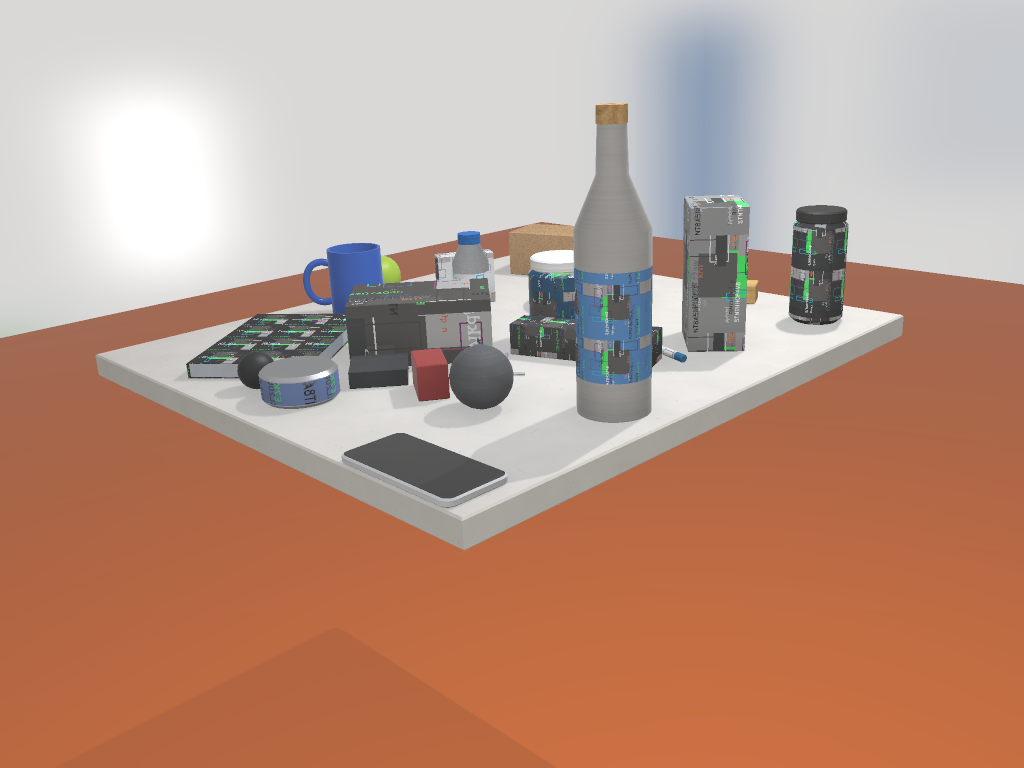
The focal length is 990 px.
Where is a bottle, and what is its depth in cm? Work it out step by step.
Pixel: (613, 284)
Edge pixels: (613, 103), (613, 422)
Size in pixels = 422 - 103 = 319 px
Actual size ≈ 30.2 cm
Distance from the camera = focal length * actual size / size in pixels = 990 * 30.2 / 319 = 93.7 cm
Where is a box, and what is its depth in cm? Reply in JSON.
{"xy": [378, 370], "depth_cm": 110.3}
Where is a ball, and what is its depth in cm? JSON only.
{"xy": [252, 368], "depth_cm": 109.5}
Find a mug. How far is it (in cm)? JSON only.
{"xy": [346, 272], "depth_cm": 135.9}
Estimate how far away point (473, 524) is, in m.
0.804
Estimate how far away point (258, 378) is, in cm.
109.8
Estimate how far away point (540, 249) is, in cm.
158.4
